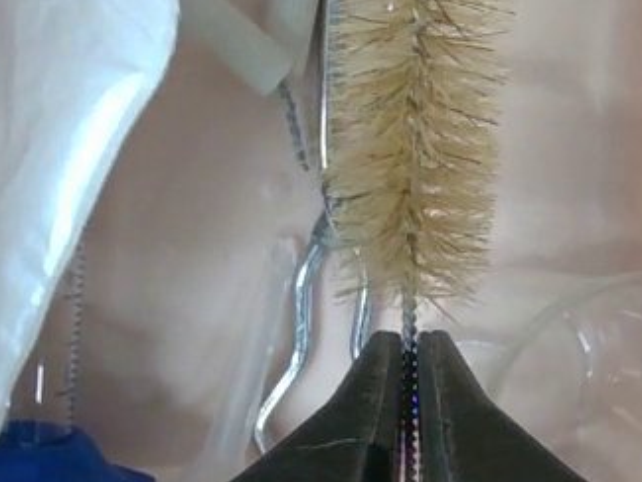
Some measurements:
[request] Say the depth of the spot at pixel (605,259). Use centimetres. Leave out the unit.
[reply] 20.2
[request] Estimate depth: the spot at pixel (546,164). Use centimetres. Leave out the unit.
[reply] 20.1
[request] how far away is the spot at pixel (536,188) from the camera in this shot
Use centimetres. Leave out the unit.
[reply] 20.2
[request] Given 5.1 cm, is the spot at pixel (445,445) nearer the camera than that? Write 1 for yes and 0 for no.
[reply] 0
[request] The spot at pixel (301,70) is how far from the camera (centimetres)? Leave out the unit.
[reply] 19.6
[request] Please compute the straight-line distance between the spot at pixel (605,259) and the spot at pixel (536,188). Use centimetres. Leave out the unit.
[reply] 2.4
